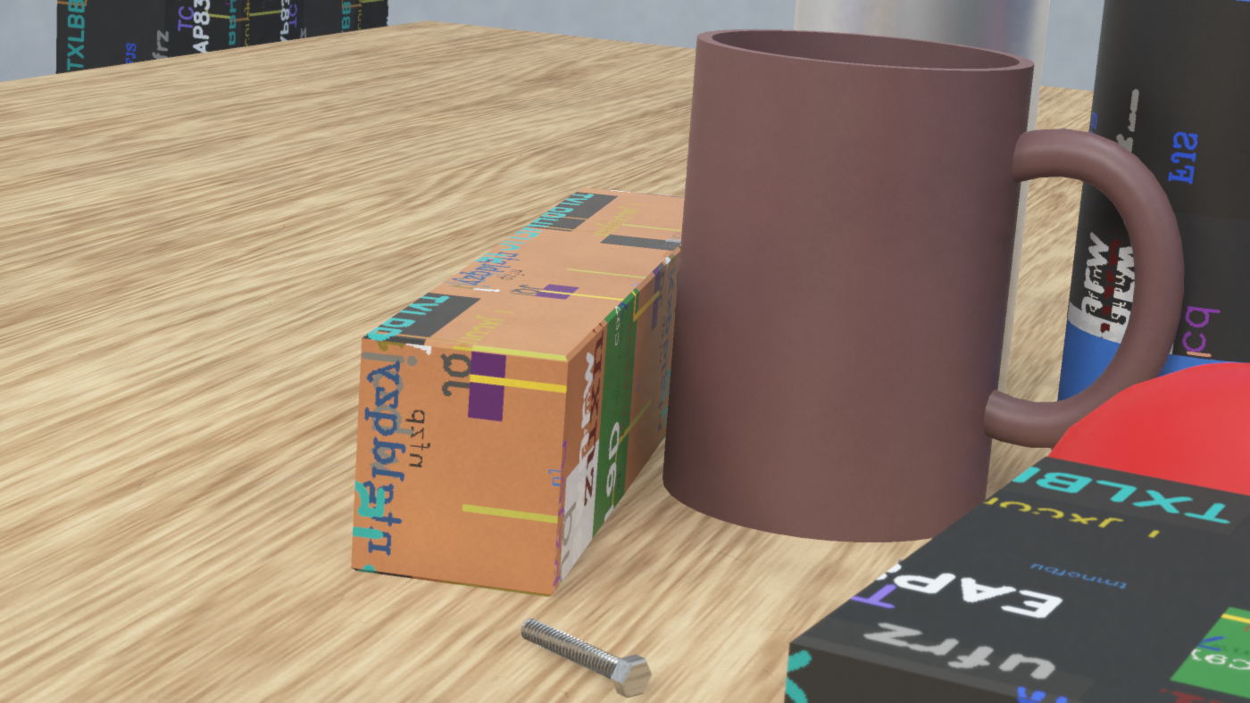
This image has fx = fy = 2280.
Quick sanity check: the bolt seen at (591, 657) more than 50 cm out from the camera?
No
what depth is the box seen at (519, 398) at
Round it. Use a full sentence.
The box seen at (519, 398) sits 42 cm from the camera.
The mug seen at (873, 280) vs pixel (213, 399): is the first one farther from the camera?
No
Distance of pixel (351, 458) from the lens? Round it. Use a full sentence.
The estimated depth of pixel (351, 458) from the camera is 50 cm.
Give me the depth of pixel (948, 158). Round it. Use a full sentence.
The z-distance from the camera to pixel (948, 158) is 46 cm.
